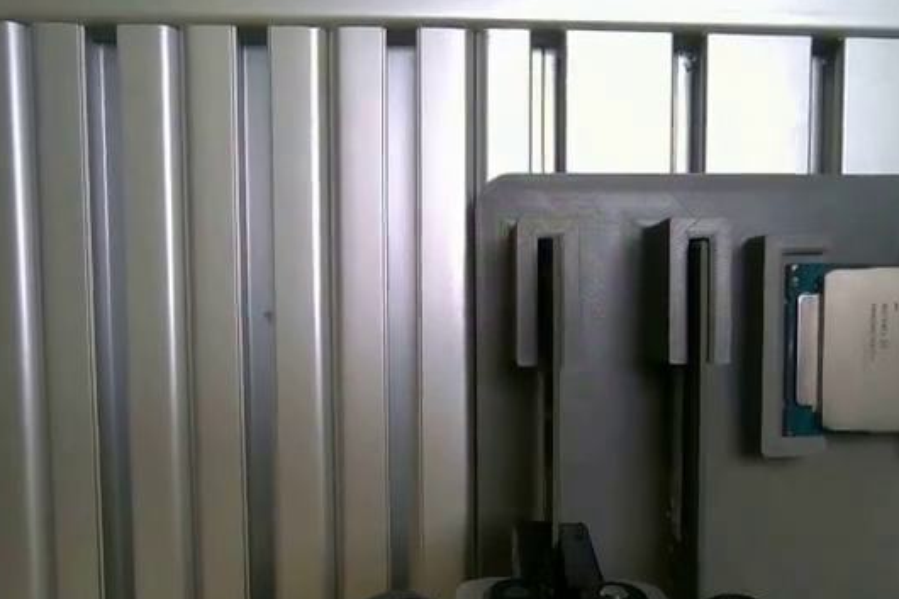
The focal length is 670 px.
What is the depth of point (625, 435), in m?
0.182
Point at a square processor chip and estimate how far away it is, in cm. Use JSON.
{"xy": [882, 340], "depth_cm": 16.9}
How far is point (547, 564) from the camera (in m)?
0.129
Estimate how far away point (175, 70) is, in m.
0.181
